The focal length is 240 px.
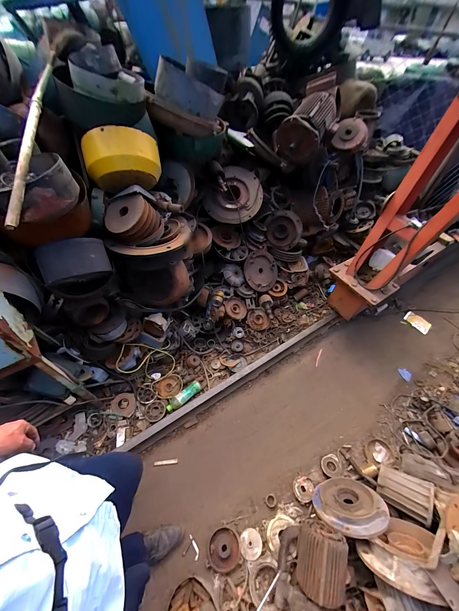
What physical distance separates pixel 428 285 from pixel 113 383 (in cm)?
257.7

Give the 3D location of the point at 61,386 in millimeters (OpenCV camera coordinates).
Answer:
(-733, 356, 1040)

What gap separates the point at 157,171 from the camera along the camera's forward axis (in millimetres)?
1077

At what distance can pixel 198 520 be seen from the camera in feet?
3.388

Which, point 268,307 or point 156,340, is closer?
point 156,340

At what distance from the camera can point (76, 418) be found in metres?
1.195

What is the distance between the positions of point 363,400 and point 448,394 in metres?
0.530

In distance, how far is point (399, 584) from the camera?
78.1 centimetres

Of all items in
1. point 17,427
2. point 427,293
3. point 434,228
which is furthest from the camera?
point 427,293

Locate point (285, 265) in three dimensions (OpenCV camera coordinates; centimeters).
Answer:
(41.6, -29.6, 177.5)

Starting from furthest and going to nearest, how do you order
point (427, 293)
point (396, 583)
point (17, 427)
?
point (427, 293) → point (396, 583) → point (17, 427)

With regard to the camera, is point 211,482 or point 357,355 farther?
point 357,355

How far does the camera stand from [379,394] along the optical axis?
148.0cm

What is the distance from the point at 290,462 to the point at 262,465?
144 mm

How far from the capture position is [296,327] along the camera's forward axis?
5.546 ft

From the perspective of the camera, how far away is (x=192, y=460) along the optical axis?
118.7cm

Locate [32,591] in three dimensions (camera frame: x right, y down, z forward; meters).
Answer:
(-0.178, 0.259, 0.216)

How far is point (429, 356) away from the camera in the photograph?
1.673 meters

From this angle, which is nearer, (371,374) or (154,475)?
(154,475)

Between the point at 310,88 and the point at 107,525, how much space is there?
2.287 meters

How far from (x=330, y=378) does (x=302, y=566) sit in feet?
2.994

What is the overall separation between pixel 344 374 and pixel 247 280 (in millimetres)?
882

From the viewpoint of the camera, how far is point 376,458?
4.009ft
